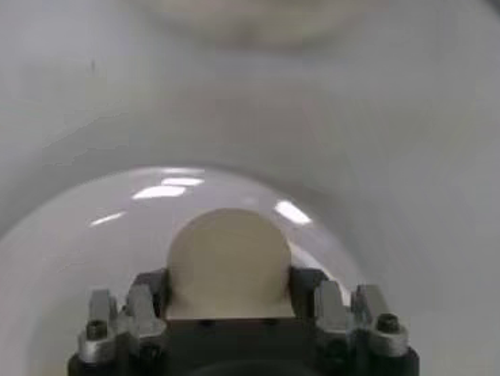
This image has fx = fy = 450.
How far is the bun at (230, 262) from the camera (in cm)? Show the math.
Physical size ≈ 6.3 cm
Endpoints: (167, 264), (291, 262)
Apparent size = √((291 − 167)² + (264 − 262)²) = 124 px
Distance = focal length × physical size ÷ apparent size = 450 × 6.3 ÷ 124 = 22.9 cm
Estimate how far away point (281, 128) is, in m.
0.359
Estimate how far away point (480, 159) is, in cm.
37.5
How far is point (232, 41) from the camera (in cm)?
36.1
